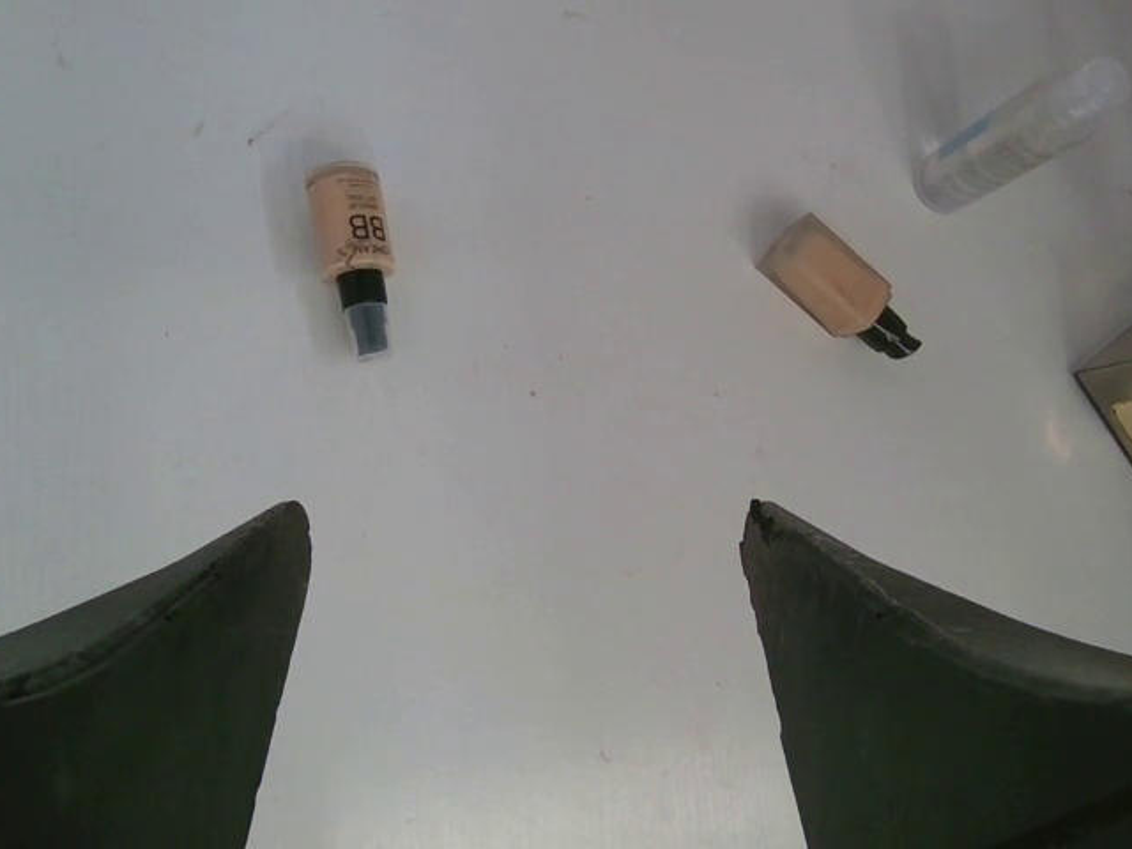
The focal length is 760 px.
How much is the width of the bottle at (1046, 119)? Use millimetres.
40 mm
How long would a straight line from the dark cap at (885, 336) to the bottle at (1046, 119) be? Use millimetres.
135 mm
